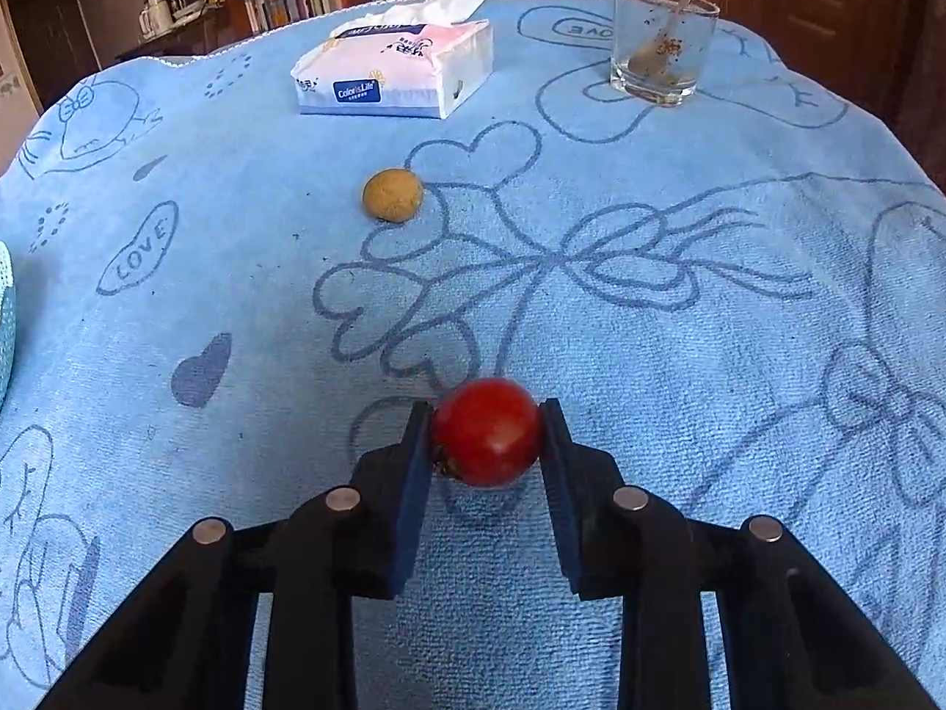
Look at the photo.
(1) For the part of the cloth at (748, 302) to be kept by the crop, which half of the frame should be trimmed off, right or left?
Solution: Left
(2) If the cloth at (748, 302) were pushed to the right in the image, would it end up nearer the photo's centre?
Solution: No
(3) If y grows downward from the top of the photo, does the small red tomato at (488, 428) have a smaller y than the tissue pack?
Solution: No
(4) If the camera's view of one object were obstructed by the other after lining them up, which would be getting obstructed, the small red tomato at (488, 428) or the tissue pack?
Solution: The tissue pack
